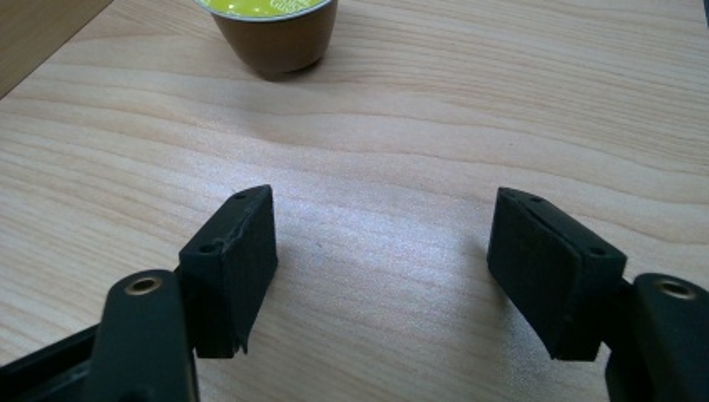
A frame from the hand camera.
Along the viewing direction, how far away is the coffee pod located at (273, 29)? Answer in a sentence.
The distance from the camera to the coffee pod located at (273, 29) comes out to 10.9 centimetres.
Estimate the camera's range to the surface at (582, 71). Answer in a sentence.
The image puts the surface at (582, 71) at a depth of 14.5 centimetres.
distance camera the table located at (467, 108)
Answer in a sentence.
The camera sees the table located at (467, 108) at a depth of 13.5 centimetres.
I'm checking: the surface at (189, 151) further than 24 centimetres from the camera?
no
